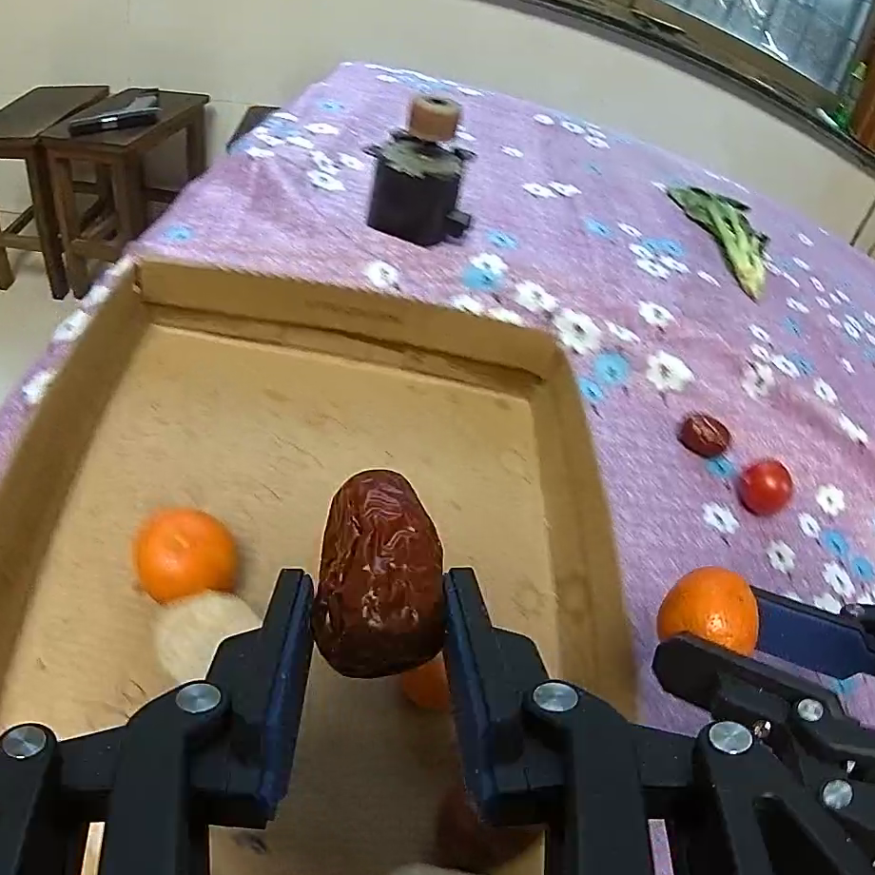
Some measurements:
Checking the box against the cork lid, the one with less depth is the box.
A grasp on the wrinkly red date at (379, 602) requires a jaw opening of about 24 mm.
